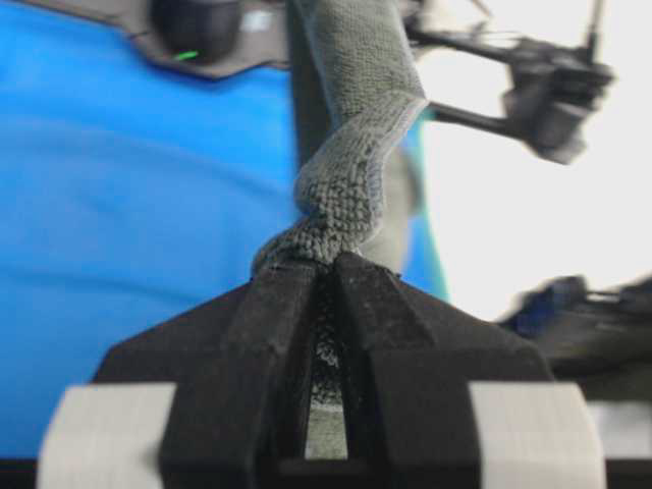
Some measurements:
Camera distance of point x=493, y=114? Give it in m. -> ~1.007 m
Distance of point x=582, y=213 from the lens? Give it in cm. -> ~95.7 cm
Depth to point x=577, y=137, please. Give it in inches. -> ~41.3 in
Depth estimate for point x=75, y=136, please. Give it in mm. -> ~711 mm
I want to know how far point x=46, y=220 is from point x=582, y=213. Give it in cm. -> ~73.4 cm
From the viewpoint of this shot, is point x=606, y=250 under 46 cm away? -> no
